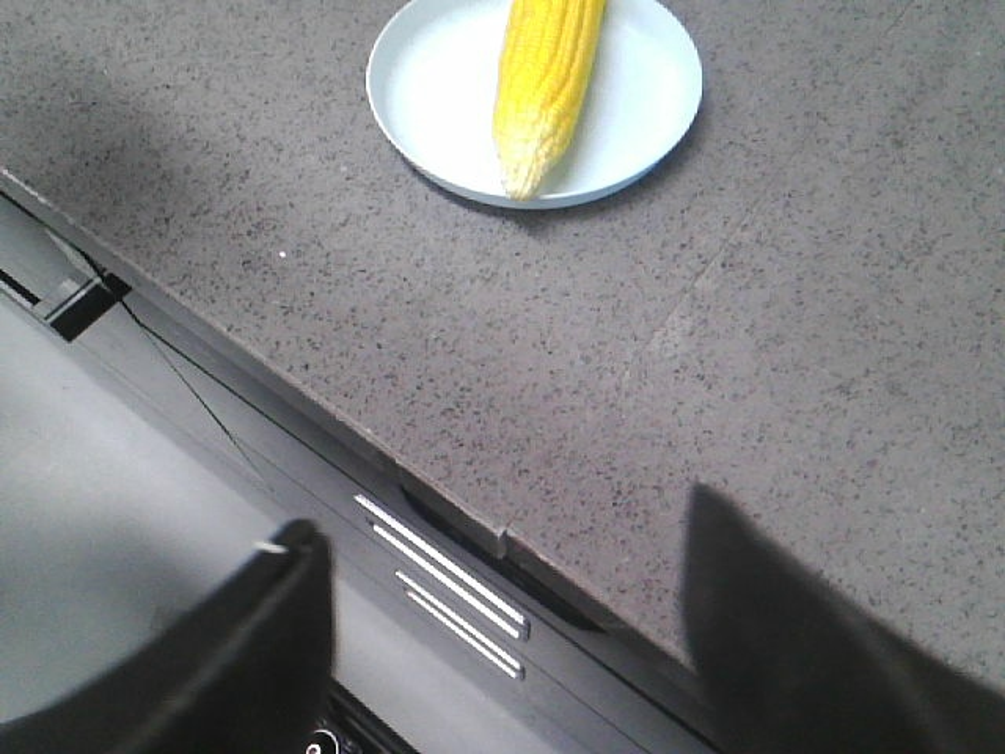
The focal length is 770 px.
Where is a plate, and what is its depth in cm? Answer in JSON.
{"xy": [434, 58], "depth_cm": 45.6}
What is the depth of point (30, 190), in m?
0.415
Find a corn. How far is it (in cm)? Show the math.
Position in the image: (550, 46)
Edge pixels: (499, 87), (582, 104)
Size in the image = √((582 - 499)² + (104 - 87)²) = 85 px
True size ≈ 4.3 cm
Distance from the camera = focal length · true size / size in the image = 770 · 4.3 / 85 = 39.0 cm
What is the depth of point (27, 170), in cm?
42.1
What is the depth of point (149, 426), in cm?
127.1
